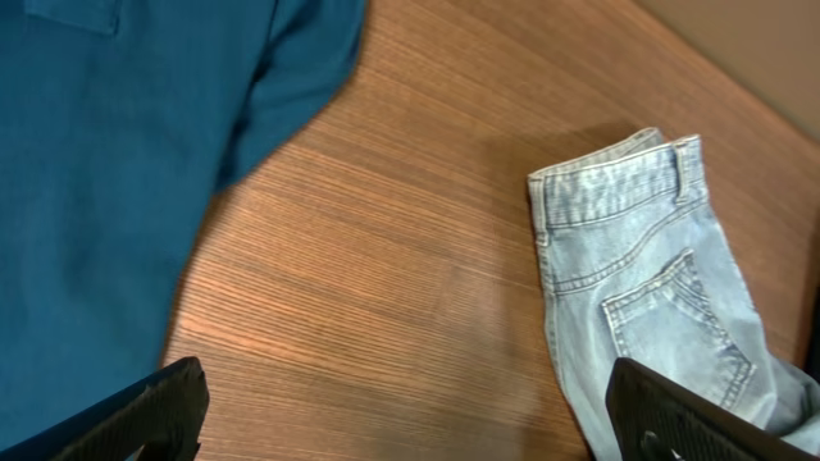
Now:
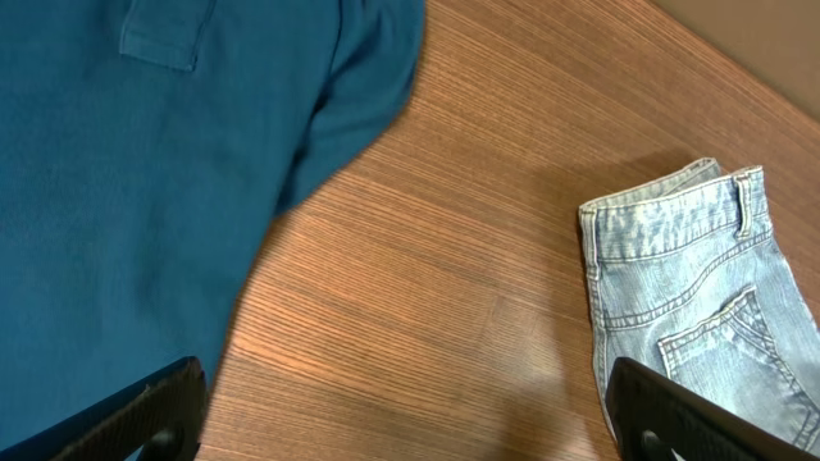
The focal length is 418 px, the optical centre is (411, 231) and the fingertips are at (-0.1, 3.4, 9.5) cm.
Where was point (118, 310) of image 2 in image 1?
[44, 296]
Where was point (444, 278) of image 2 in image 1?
[397, 250]
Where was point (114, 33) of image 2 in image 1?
out of view
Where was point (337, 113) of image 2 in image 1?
[279, 82]
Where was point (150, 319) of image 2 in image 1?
[82, 304]
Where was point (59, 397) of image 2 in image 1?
out of view
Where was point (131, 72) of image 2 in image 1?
[42, 35]
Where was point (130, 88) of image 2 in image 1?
[41, 53]
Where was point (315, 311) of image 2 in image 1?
[265, 288]
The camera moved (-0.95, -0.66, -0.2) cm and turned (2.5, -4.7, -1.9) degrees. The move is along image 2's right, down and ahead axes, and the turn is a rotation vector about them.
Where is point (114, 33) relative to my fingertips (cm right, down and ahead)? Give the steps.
Match in image 1: out of view, so can't triangulate
Depth by eye ~ 21.3 cm
Right of the camera ~ -15.4 cm
Down from the camera ~ -10.3 cm
From the fingertips = (right, down, depth) - fingertips = (-15.4, -10.3, 21.3) - (-0.1, 3.4, 9.5) = (-15.3, -13.7, 11.8) cm
Would the fingertips close on that exact spot? no
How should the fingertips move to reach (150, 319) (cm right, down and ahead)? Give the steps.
Match in image 1: (82, 304)
Lens distortion: small
Corrected for the turn = (82, 304) rotated by (-2.5, 4.7, 1.9) degrees = (130, 308)
Parallax in x = 130 - 150 = -20 px
Pixels from centre = 130 - 411 = -281 px
Depth = (focal length * move right - pixels from centre * move ahead) / parallax = (418 * (-0.95) - (-281) * (-0.2)) / (-20) = (-397.1 - 56.2) / (-20) = -453.3 / (-20) = 22.7 cm
Right of the camera ~ -14.4 cm
Down from the camera ~ 4.8 cm
From the fingertips = (right, down, depth) - fingertips = (-14.4, 4.8, 22.7) - (-0.1, 3.4, 9.5) = (-14.3, 1.4, 13.2) cm
Would the fingertips close on that exact spot? no
